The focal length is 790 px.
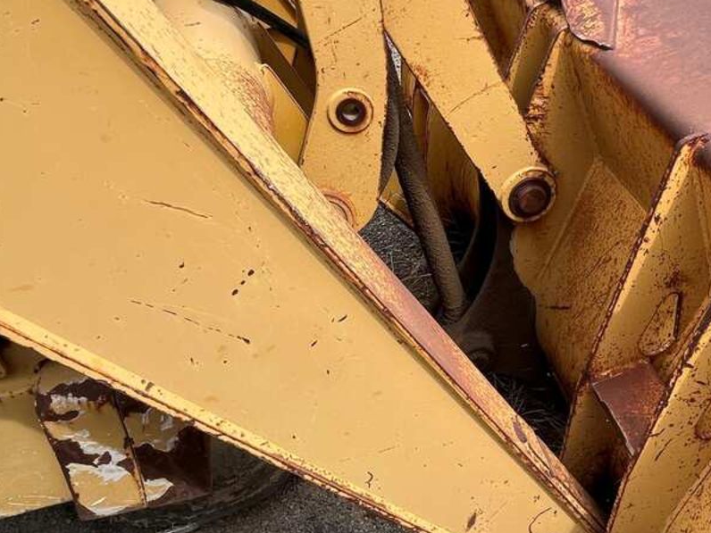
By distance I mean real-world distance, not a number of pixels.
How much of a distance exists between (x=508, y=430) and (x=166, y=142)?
788 mm

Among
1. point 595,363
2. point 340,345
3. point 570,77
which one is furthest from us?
point 570,77

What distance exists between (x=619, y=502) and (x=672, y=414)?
0.23 metres

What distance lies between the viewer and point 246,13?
81.6 inches

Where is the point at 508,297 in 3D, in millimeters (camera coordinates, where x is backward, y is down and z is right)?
(-2575, 104, 514)

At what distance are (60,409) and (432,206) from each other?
104 cm

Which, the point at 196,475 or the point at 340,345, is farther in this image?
the point at 196,475

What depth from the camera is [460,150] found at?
9.36ft

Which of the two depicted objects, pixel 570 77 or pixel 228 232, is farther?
pixel 570 77

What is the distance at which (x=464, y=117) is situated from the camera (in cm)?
194

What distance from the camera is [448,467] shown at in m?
1.48

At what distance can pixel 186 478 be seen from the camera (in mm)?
1857

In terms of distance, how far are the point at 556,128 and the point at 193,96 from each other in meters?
1.29

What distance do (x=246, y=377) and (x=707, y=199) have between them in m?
0.91

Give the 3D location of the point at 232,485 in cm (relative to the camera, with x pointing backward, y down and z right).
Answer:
(-228, 61, -32)

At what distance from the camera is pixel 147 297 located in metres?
1.23

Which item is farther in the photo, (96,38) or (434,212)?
(434,212)

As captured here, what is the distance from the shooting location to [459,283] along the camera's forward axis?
93.9 inches

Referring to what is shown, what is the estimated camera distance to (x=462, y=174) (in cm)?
286

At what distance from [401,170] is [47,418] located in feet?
3.24

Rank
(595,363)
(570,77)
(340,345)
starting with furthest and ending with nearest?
(570,77) > (595,363) > (340,345)

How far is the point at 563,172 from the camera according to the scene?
2.18 metres

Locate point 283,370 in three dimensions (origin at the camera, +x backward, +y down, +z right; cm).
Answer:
(-133, 17, -11)
